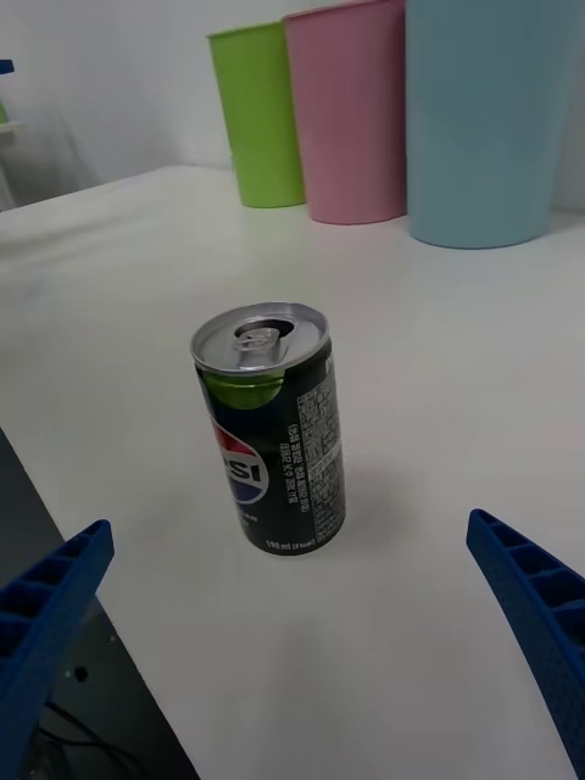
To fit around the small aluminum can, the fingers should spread 4.9 centimetres.
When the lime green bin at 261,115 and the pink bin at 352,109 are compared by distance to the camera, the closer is the pink bin.
